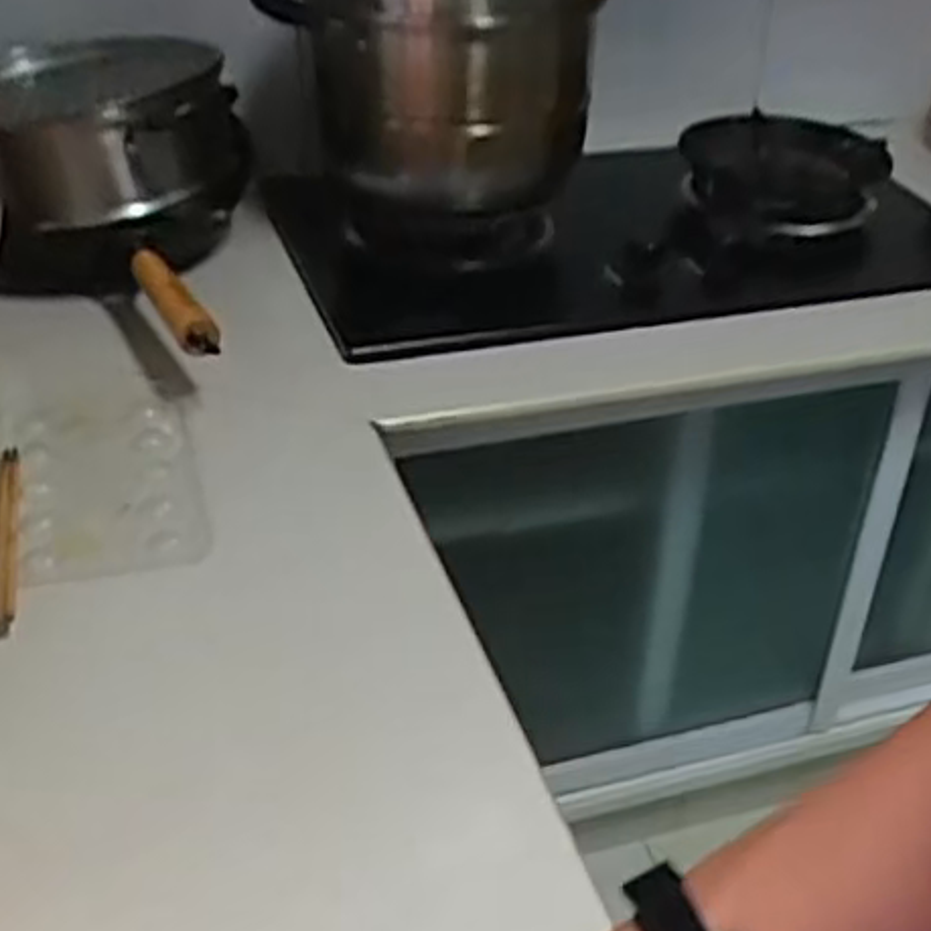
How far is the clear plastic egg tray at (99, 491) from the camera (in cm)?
88.6
